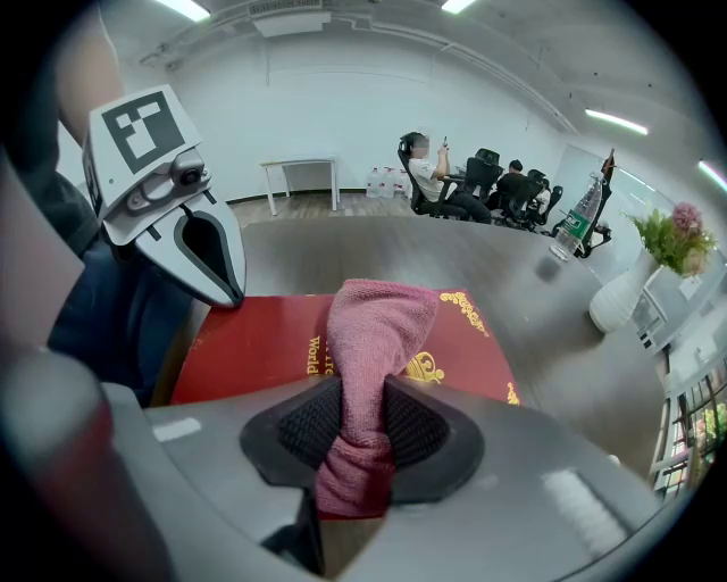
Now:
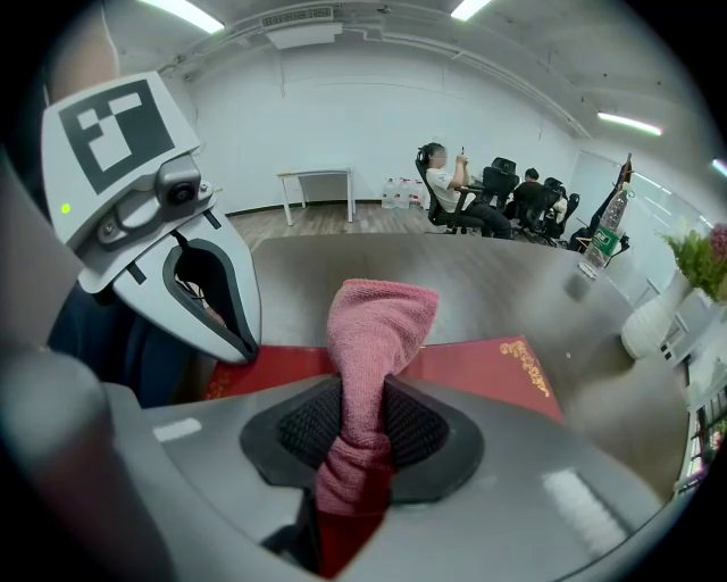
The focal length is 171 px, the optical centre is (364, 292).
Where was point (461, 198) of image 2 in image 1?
[444, 187]
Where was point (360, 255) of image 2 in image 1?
[335, 234]
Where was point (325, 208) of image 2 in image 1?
[309, 197]
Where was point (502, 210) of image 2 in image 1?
[485, 201]
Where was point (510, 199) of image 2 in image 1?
[493, 190]
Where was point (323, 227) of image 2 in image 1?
[307, 215]
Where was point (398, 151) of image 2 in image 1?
[381, 141]
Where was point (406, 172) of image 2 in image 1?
[390, 162]
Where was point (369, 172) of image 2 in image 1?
[354, 160]
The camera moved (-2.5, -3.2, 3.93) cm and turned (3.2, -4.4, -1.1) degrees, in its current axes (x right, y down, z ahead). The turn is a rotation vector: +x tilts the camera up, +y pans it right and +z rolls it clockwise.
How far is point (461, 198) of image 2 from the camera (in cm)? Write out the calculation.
Match in image 1: (444, 187)
Lens distortion: too large to triangulate
Estimated depth: about 129.2 cm
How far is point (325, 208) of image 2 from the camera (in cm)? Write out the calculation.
Match in image 1: (309, 197)
Lens distortion: too large to triangulate
Estimated depth: about 274.2 cm
